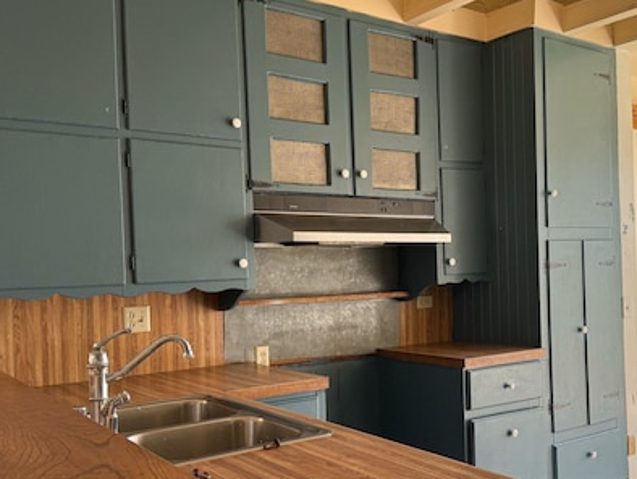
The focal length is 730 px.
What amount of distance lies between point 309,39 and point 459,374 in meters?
1.66

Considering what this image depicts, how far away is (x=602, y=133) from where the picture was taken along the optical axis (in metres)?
3.97

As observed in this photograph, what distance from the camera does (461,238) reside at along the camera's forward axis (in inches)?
149

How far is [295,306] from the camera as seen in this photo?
356 cm

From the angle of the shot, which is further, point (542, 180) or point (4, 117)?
point (542, 180)

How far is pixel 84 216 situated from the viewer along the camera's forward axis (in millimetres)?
2697

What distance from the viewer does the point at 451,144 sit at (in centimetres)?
376

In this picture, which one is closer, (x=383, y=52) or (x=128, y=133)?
(x=128, y=133)

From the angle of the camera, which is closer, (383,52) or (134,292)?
(134,292)

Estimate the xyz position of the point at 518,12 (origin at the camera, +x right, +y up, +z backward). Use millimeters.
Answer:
(1031, 1170, -3766)

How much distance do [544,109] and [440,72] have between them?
56 cm

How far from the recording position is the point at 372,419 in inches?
148

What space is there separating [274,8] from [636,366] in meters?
2.84

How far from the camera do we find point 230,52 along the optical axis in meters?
3.05

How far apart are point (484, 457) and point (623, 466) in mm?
1164

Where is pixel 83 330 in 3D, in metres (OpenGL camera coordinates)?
(-0.93, -0.36, -2.97)

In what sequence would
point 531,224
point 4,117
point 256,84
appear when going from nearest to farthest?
point 4,117
point 256,84
point 531,224

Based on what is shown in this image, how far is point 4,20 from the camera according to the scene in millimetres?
2581

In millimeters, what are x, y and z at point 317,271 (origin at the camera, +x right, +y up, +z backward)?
(-2, -158, -3649)

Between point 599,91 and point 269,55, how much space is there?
191cm

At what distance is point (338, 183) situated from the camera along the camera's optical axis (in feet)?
10.9

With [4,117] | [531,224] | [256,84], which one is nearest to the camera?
[4,117]

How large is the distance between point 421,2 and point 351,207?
1070 millimetres
